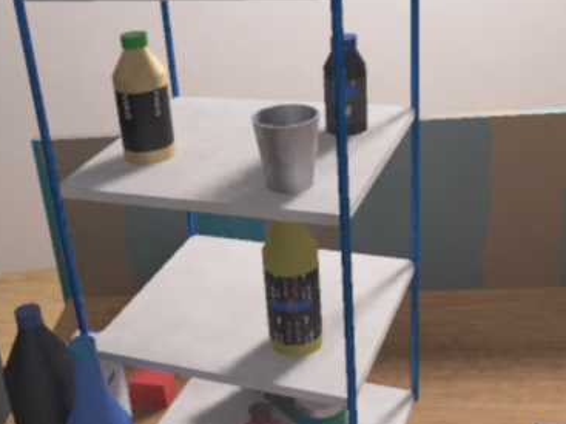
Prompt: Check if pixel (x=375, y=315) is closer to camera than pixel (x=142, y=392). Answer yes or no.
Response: yes

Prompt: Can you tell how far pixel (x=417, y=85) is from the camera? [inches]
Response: 41.7 in

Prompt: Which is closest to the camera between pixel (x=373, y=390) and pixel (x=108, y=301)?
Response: pixel (x=373, y=390)

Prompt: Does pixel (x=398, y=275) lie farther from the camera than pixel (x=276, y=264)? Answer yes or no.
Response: yes

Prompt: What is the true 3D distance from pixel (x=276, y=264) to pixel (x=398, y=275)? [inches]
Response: 10.0 in

